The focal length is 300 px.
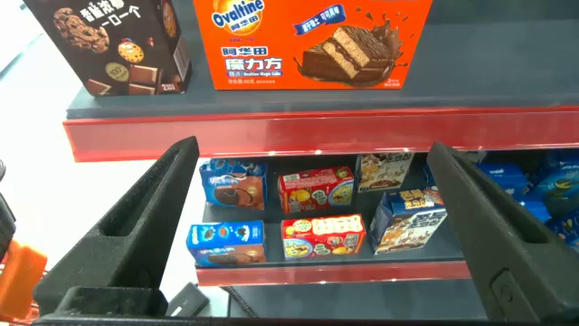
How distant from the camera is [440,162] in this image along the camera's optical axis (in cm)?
11.6

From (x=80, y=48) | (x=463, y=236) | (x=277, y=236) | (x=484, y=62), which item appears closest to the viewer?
(x=463, y=236)

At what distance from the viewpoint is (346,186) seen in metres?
0.491

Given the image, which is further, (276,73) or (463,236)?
(276,73)

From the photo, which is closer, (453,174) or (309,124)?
(453,174)

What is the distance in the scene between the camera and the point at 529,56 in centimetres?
27.1

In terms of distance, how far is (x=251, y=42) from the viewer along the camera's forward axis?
0.198 metres

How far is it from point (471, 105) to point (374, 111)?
0.252 ft

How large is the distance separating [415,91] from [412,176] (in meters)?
0.366

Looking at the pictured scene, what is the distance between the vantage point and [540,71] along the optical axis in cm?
25.6

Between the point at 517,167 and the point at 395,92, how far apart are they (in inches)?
14.71

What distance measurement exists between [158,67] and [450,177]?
19.3cm

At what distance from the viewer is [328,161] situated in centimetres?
52.7

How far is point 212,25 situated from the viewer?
18.8cm

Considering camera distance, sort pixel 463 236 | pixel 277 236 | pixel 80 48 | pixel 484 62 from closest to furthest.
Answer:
pixel 463 236 → pixel 80 48 → pixel 484 62 → pixel 277 236

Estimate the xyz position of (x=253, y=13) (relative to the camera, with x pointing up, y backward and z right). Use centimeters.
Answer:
(9.5, -18.3, -2.3)

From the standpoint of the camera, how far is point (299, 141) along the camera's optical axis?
0.737 feet

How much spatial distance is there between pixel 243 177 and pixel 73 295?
16.50 inches

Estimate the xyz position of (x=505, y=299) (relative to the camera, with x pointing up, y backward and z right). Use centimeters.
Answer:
(-3.6, -7.9, 5.8)

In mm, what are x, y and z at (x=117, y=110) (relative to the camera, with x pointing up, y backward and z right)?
(40, -212, -125)

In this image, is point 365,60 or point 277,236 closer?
point 365,60

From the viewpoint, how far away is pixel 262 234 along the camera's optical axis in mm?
427

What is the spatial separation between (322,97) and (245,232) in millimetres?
265
